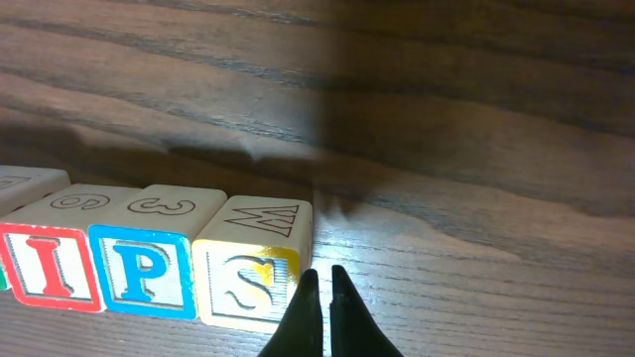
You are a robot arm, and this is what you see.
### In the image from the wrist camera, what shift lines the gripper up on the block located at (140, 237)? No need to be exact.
Adjust 5 cm left and 2 cm up.

